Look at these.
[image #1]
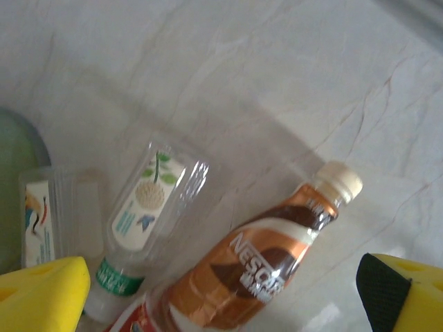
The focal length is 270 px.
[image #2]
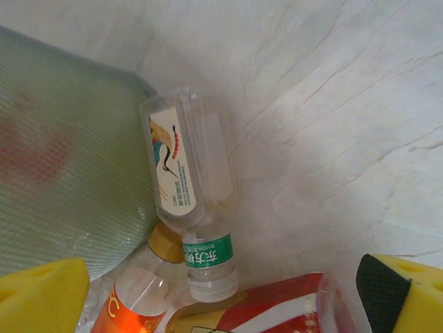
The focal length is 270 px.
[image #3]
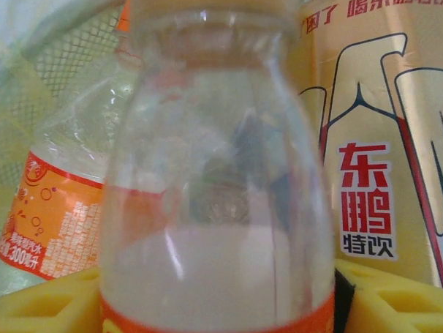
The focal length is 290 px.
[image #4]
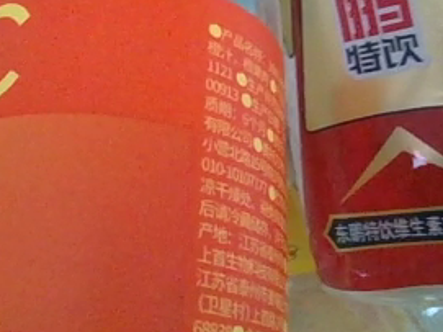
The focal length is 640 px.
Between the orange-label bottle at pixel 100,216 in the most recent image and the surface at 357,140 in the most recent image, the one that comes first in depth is the orange-label bottle at pixel 100,216 in the most recent image.
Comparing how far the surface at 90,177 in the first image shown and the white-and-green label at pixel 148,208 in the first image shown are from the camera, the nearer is the white-and-green label at pixel 148,208 in the first image shown.
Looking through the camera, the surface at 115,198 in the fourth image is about 3.2in away.
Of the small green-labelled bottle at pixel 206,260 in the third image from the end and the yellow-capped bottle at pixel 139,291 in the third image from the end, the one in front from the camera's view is the small green-labelled bottle.
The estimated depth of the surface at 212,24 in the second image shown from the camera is 9.4in.
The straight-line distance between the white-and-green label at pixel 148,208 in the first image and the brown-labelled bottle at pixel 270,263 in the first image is 3.7in.
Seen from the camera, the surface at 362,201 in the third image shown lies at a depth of 3.6in.
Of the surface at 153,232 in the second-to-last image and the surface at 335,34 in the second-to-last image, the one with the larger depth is the surface at 335,34 in the second-to-last image.
